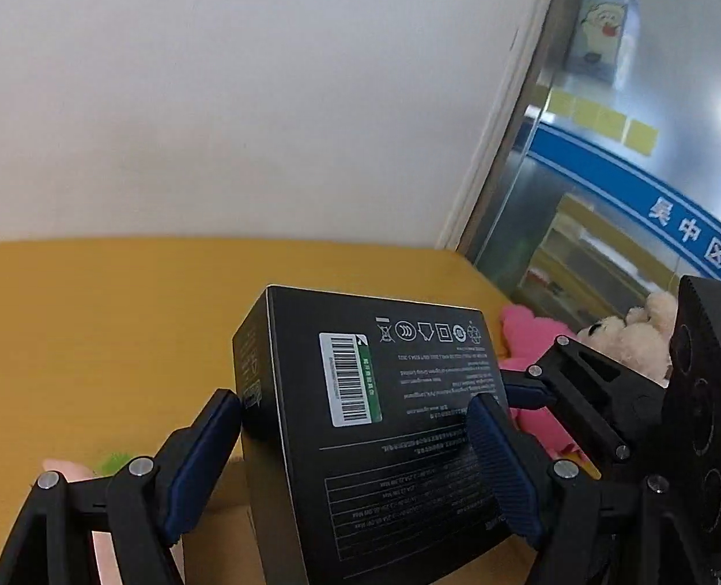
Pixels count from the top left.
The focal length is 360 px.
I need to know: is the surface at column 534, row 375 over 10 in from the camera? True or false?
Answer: false
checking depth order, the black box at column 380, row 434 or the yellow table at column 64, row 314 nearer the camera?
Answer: black box
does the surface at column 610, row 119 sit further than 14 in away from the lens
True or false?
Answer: true
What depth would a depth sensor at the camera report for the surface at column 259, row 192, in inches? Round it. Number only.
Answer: 26
